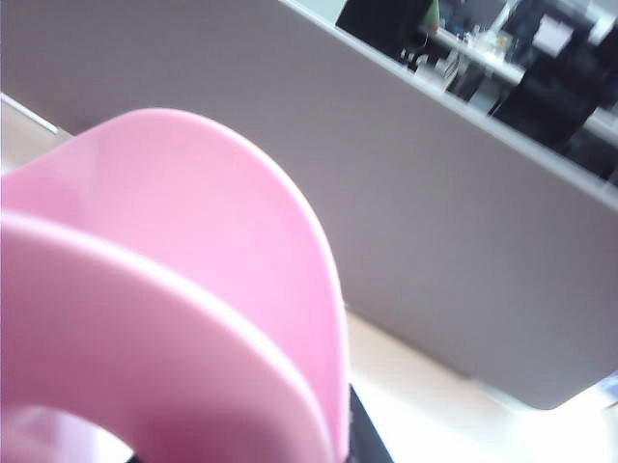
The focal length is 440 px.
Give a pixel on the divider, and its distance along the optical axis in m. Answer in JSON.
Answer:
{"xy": [414, 194], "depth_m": 0.525}

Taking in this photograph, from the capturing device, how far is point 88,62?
0.575m

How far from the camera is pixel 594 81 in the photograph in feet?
9.143

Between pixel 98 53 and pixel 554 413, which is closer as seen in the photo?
pixel 98 53

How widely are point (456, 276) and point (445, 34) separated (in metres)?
3.025

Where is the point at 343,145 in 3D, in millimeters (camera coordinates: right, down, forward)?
(34, -101, 522)

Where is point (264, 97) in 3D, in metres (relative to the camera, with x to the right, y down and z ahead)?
(-0.060, -0.158, 0.524)

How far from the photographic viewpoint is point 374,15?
2593mm

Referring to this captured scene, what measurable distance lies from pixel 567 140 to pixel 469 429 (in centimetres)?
290.7

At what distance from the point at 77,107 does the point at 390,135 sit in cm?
44.1

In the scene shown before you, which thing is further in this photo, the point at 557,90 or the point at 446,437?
the point at 557,90

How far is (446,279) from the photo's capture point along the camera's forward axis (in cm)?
57.4

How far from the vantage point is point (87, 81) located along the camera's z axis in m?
0.592

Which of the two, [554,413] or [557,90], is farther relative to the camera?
[557,90]

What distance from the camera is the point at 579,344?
0.561 metres

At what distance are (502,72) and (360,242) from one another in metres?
2.981

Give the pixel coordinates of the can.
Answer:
[165,309]

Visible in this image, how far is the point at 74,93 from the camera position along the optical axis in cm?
60.8

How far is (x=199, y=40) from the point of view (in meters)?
0.514
